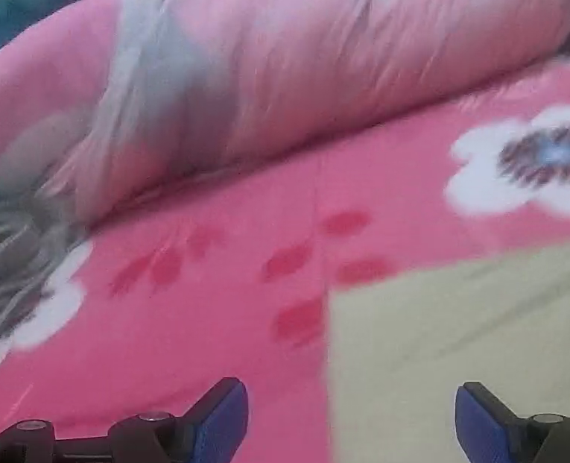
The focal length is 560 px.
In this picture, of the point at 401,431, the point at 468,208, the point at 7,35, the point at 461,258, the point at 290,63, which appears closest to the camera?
the point at 401,431

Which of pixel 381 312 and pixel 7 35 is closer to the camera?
pixel 381 312

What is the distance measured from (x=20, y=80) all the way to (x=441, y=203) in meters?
0.479

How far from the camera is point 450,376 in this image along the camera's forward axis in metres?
0.261

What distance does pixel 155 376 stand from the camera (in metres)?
0.387

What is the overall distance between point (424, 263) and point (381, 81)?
295 mm

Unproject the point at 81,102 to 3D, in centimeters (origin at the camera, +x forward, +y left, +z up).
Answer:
(60.4, 23.5, 14.8)

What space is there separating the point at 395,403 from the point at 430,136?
0.427 m

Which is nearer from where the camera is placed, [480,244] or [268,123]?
[480,244]

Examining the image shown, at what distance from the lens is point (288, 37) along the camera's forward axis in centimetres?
60.2

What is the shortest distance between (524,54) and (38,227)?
66.8 cm

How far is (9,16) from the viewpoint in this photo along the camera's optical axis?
27.95 inches

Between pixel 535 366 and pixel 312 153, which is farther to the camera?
pixel 312 153

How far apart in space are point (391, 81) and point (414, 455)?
509 millimetres

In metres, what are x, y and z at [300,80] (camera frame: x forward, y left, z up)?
(0.616, -0.015, 0.169)

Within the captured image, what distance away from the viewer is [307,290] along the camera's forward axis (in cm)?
43.7

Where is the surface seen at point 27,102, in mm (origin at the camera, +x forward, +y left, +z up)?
(587, 299, 149)

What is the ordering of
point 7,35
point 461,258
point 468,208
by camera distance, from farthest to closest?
point 7,35 > point 468,208 > point 461,258

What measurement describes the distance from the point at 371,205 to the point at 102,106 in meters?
0.317

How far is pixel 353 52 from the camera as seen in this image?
622 millimetres

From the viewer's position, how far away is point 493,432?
0.099 m

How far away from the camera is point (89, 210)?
2.080ft

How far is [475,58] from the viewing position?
674 millimetres
